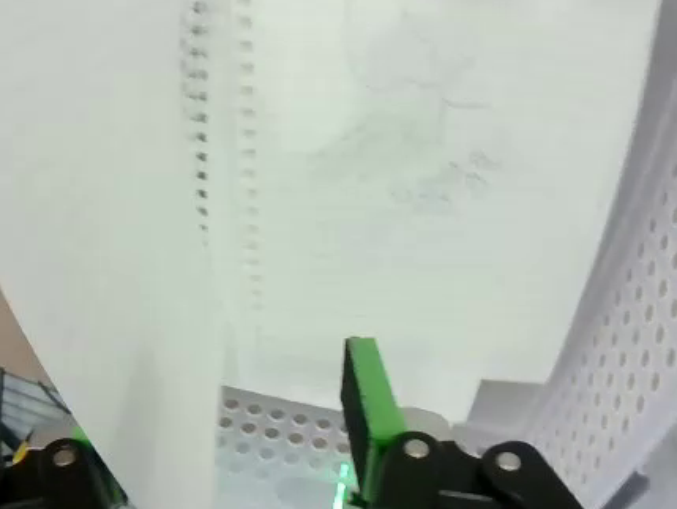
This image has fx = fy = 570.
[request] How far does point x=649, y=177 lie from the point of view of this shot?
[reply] 19.4 centimeters or so.
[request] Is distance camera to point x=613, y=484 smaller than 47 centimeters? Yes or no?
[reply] yes
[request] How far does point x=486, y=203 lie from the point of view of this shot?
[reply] I'd estimate 20.9 centimeters.
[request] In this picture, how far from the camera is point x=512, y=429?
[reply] It's roughly 27.4 centimeters from the lens.
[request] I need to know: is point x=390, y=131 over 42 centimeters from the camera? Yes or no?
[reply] no
